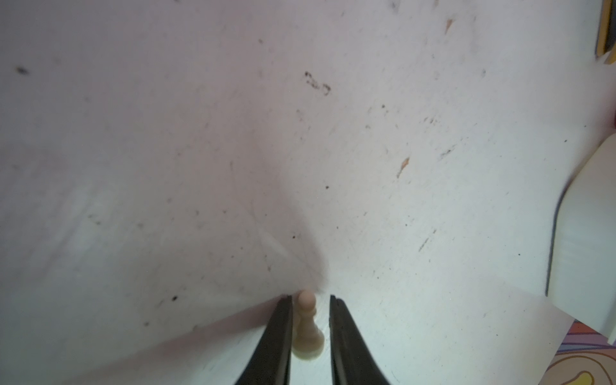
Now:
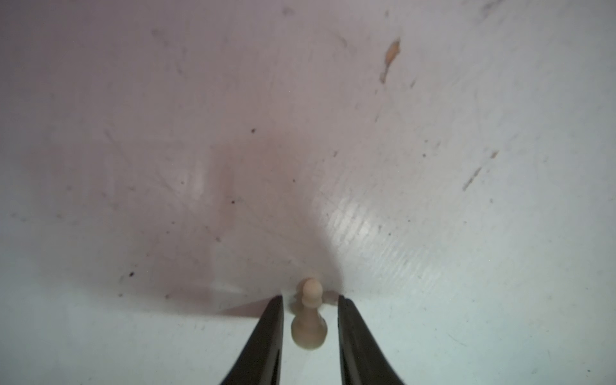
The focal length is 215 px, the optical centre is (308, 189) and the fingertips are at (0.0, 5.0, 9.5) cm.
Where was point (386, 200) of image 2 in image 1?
[382, 251]
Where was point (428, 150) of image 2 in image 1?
[408, 222]
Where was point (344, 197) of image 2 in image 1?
[361, 245]
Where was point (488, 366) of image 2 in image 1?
out of view
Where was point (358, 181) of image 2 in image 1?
[371, 235]
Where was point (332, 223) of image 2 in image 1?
[348, 264]
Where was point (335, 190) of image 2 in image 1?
[357, 239]
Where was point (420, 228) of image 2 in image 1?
[394, 275]
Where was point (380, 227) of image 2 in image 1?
[374, 272]
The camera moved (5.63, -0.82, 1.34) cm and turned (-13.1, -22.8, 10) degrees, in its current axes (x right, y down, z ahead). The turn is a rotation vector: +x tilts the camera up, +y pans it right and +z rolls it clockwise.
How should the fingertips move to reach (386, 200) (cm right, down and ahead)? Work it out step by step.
In image 1: (382, 251)
Lens distortion: small
Corrected for the turn = (382, 251) rotated by (13.1, 22.8, -10) degrees = (503, 184)
Disparity in x = 503 - 386 = 117 px
Pixels from centre = 503 - 308 = 195 px
Depth = (focal length · move right - pixels from centre · move ahead) / disparity = (215 · 5.63 - 195 · 1.34) / 117 = (1210.45 - 261.3) / 117 = 949.15 / 117 = 8.1 cm
Right of the camera = (x - centre x) · depth / focal length = (386 - 308) · 8.1 / 215 = 2.9 cm
Down from the camera = (y - centre y) · depth / focal length = (200 - 189) · 8.1 / 215 = 0.4 cm
From the fingertips = (right, down, depth) - fingertips = (2.9, 0.4, 8.1) - (0.0, 5.0, 9.5) = (2.9, -4.6, -1.4) cm
Between the fingers? no
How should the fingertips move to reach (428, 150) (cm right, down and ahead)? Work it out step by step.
In image 1: (408, 222)
Lens distortion: small
Corrected for the turn = (408, 222) rotated by (13.1, 22.8, -10) degrees = (546, 141)
Disparity in x = 546 - 428 = 118 px
Pixels from centre = 546 - 308 = 238 px
Depth = (focal length · move right - pixels from centre · move ahead) / disparity = (215 · 5.63 - 238 · 1.34) / 118 = (1210.45 - 318.92) / 118 = 891.53 / 118 = 7.6 cm
Right of the camera = (x - centre x) · depth / focal length = (428 - 308) · 7.6 / 215 = 4.2 cm
Down from the camera = (y - centre y) · depth / focal length = (150 - 189) · 7.6 / 215 = -1.4 cm
From the fingertips = (right, down, depth) - fingertips = (4.2, -1.4, 7.6) - (0.0, 5.0, 9.5) = (4.2, -6.4, -1.9) cm
Between the fingers? no
